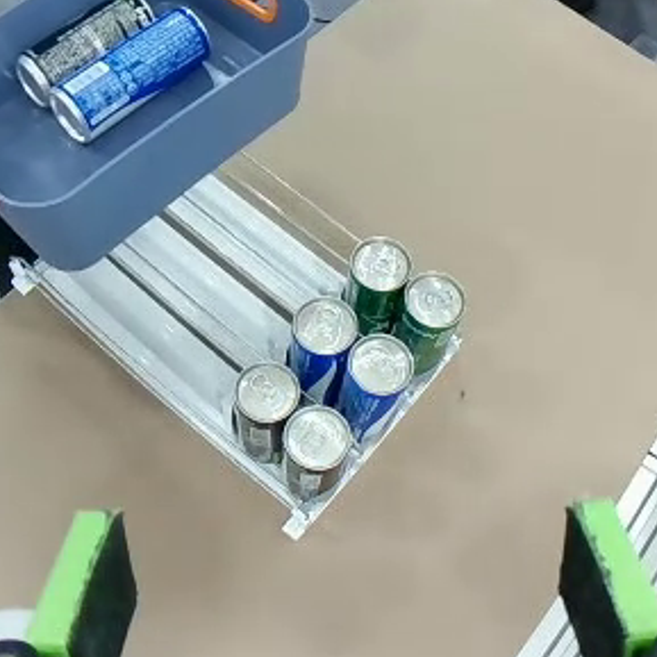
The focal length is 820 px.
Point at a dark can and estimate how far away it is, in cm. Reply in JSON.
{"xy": [126, 14], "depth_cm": 65.0}
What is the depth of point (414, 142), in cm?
92.6
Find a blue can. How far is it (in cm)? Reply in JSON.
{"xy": [160, 55], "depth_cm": 63.7}
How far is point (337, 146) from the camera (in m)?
0.91
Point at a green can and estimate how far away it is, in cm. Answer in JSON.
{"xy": [433, 305], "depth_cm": 66.4}
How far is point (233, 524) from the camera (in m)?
0.70
